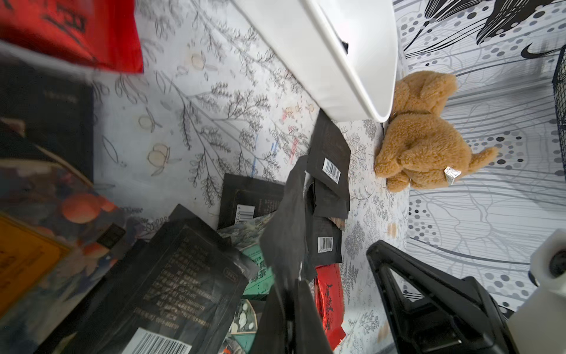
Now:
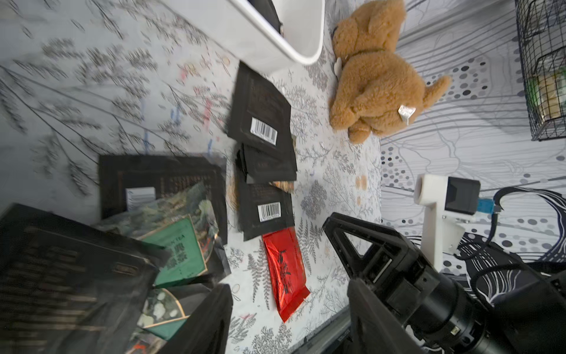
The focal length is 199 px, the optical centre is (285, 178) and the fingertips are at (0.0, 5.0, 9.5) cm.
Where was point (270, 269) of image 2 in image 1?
[318, 301]
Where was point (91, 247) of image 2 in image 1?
[215, 251]
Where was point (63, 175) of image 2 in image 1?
[203, 185]
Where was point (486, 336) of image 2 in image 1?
out of view
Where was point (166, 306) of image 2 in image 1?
[247, 317]
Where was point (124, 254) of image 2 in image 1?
[231, 262]
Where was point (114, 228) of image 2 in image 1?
[228, 237]
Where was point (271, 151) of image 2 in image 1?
[334, 189]
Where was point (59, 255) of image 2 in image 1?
[198, 252]
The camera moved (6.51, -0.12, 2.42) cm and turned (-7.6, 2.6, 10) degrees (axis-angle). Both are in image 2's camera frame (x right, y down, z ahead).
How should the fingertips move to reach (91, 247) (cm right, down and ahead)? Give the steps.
In image 1: (215, 251)
Lens distortion: small
Without the rotation = (215, 251) rotated by (7.6, -2.6, -10) degrees = (219, 235)
Parallax in x = 219 − 91 = 128 px
Pixels from centre = 219 − 285 = -66 px
Depth = (focal length × move right − pixels from centre × move ahead) / parallax = (199 × 6.51 − (-66) × 2.42) / 128 = (1295.49 − (-159.72)) / 128 = 1455.21 / 128 = 11.4 cm
Right of the camera ≈ -11.2 cm
Down from the camera ≈ 3.7 cm
Offset = (right, down, depth) − fingertips = (-11.2, 3.7, 11.4) − (0.0, 5.0, 9.5) = (-11.2, -1.3, 1.9) cm
Would the fingertips close on that exact spot? no
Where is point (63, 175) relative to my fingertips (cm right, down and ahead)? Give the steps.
In image 1: (203, 185)
Lens distortion: small
Without the rotation = (203, 185) rotated by (7.6, -2.6, -10) degrees = (193, 174)
Parallax in x = 193 − 63 = 130 px
Pixels from centre = 193 − 285 = -92 px
Depth = (focal length × move right − pixels from centre × move ahead) / parallax = (199 × 6.51 − (-92) × 2.42) / 130 = (1295.49 − (-222.64)) / 130 = 1518.13 / 130 = 11.7 cm
Right of the camera = (x − centre x) × depth / focal length = (63 − 285) × 11.7 / 199 = -13.1 cm
Down from the camera = (y − centre y) × depth / focal length = (175 − 178) × 11.7 / 199 = -0.2 cm
Offset = (right, down, depth) − fingertips = (-13.1, -0.2, 11.7) − (0.0, 5.0, 9.5) = (-13.1, -5.2, 2.2) cm
Would the fingertips close on that exact spot? no
